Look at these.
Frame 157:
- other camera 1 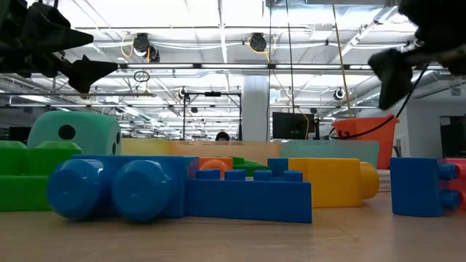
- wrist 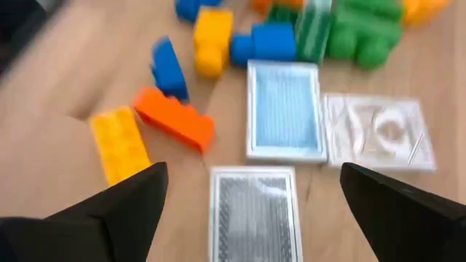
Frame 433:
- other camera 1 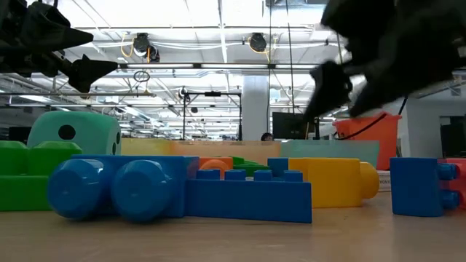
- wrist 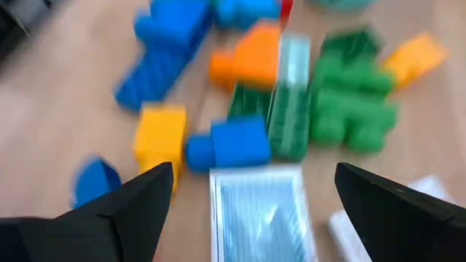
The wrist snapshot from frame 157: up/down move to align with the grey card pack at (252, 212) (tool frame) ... Down by 7.1 centimeters.
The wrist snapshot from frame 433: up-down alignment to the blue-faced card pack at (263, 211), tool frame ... Down by 5.0 centimeters.
